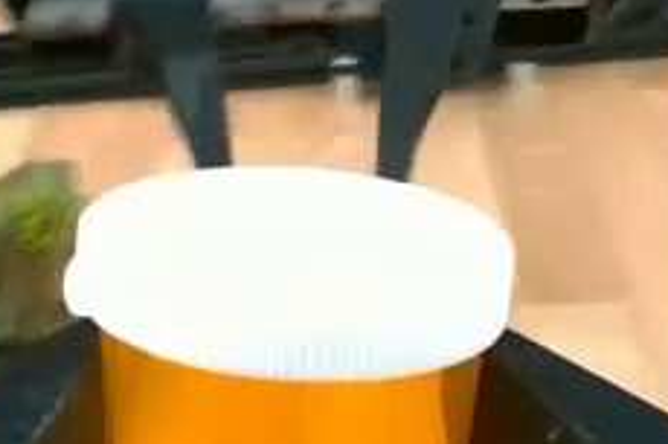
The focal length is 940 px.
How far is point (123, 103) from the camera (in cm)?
62.1
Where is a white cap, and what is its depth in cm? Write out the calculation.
Pixel: (288, 265)
Opposite edges: (75, 253), (509, 293)
Size in pixels = sqrt((509 - 75)^2 + (293 - 253)^2) = 436 px
True size: about 4.4 cm
Distance from the camera = focal length * true size / size in pixels = 940 * 4.4 / 436 = 9.5 cm
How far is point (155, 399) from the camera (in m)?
0.09
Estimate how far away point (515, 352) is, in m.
0.10
